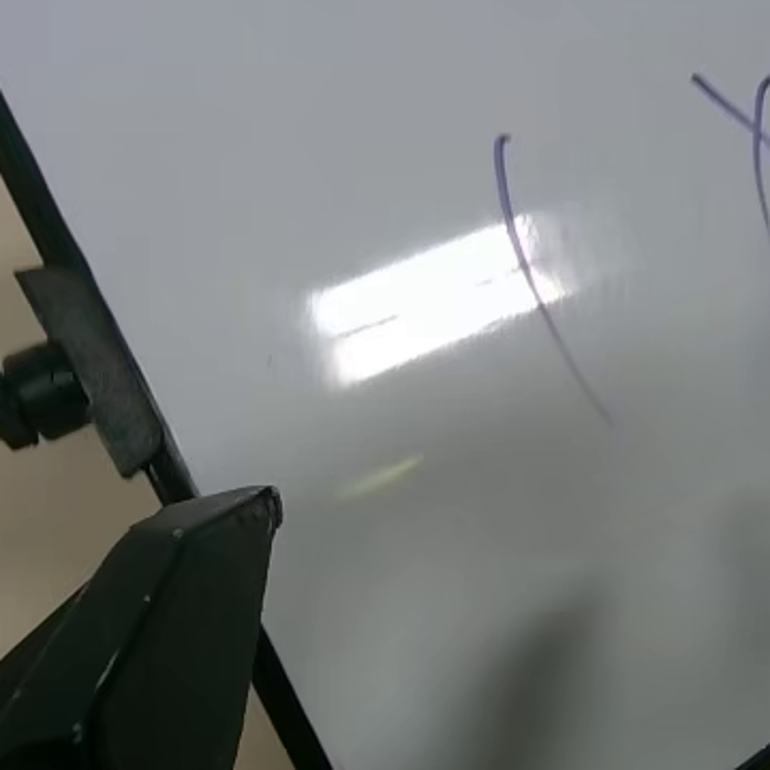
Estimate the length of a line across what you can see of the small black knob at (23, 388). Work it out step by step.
Real size: about 1.0 cm
Edge pixels: (8, 358), (49, 439)
Apparent size = sqrt((49 - 8)^2 + (439 - 358)^2) = 91 px
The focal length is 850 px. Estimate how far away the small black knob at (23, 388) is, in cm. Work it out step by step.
Distance from the camera = focal length * real size / apparent size = 850 * 1.0 / 91 = 9.3 cm
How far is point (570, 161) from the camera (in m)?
0.16
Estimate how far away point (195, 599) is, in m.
0.08
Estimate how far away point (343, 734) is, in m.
0.13
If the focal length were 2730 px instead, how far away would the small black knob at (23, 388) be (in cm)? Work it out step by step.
Distance from the camera = focal length * real size / apparent size = 2730 * 1.0 / 91 = 30.0 cm
